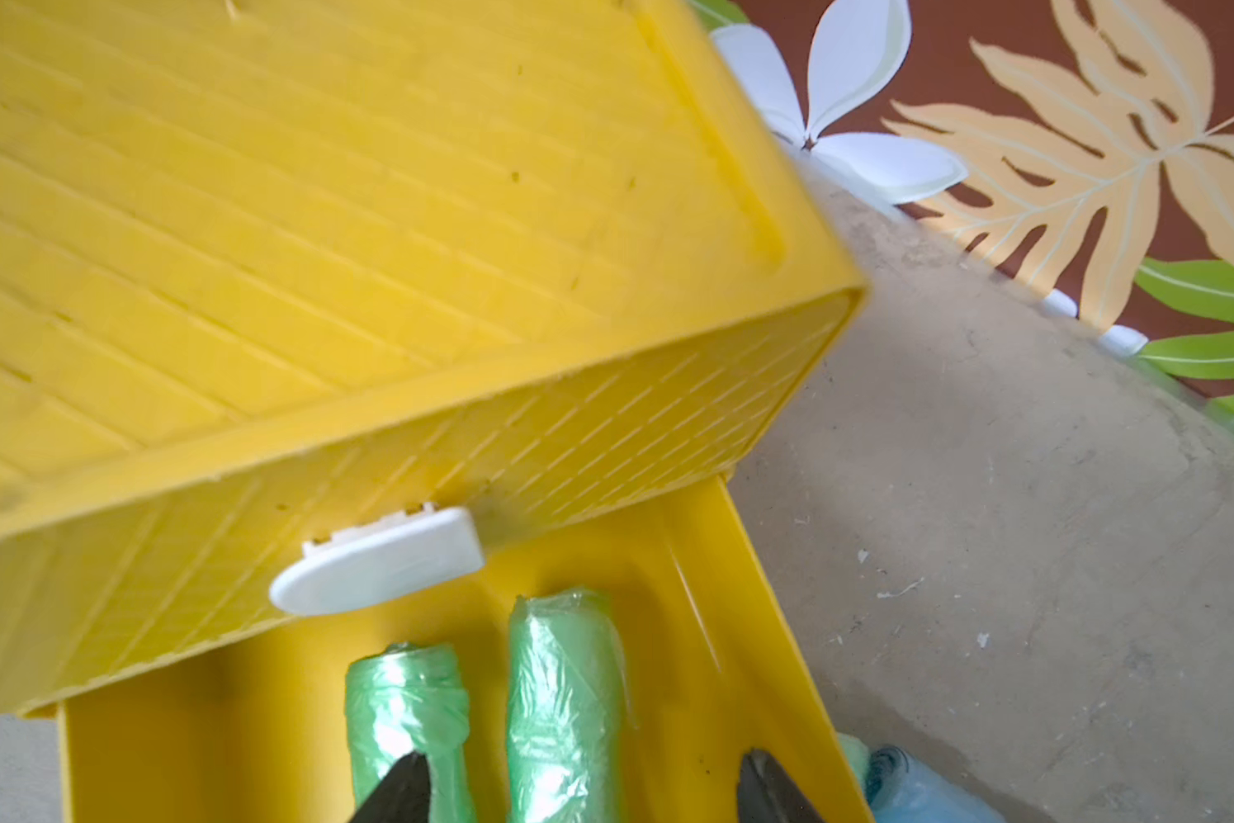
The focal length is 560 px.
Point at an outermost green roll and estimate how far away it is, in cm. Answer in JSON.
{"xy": [564, 690], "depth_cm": 17.0}
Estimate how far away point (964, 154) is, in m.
0.39
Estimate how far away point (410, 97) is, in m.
0.11
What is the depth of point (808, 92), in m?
0.43
